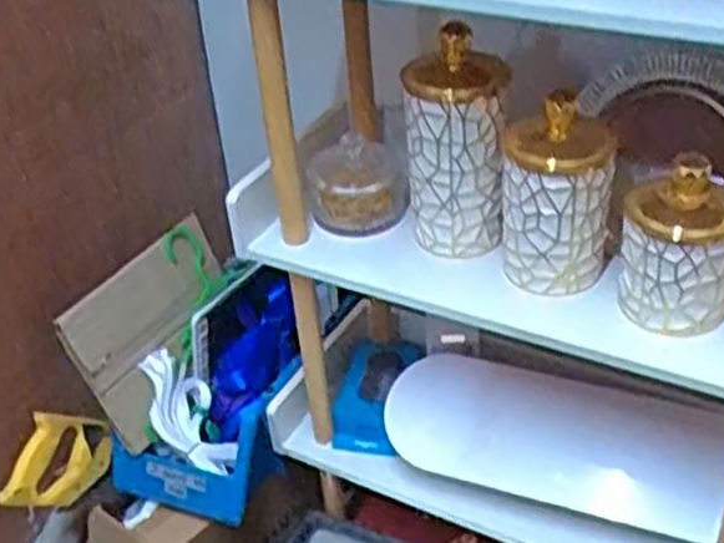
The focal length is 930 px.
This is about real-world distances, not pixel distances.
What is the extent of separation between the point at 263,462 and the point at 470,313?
16.87 inches

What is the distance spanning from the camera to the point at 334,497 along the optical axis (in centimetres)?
126.2

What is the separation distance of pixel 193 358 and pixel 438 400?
14.52 inches

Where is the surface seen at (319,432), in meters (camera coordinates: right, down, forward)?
(-0.056, 0.212, 1.227)

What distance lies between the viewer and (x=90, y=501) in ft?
4.115

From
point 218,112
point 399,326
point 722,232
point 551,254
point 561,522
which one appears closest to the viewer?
point 722,232

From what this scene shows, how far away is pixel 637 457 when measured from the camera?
117.9 cm

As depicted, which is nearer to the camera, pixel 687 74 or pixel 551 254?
pixel 551 254

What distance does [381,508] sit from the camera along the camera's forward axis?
4.152 ft

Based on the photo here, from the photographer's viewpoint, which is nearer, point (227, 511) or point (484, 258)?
point (484, 258)

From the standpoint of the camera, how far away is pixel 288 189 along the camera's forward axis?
1126 mm

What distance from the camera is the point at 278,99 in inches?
42.27

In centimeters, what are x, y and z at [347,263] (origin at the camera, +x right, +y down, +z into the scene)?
(-1.7, -0.9, 103.7)

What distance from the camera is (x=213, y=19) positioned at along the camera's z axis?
173.1cm

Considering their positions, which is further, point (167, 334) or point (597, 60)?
point (167, 334)

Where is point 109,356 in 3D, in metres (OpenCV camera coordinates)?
(-0.331, 0.112, 1.232)

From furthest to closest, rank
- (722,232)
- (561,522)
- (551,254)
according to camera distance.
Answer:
(561,522) → (551,254) → (722,232)

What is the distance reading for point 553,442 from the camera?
117.2cm

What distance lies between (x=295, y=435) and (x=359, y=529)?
0.514 feet

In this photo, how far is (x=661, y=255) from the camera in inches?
32.25

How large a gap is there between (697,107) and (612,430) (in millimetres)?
414

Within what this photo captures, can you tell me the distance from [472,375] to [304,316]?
0.222 metres

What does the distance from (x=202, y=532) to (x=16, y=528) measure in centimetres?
29.2
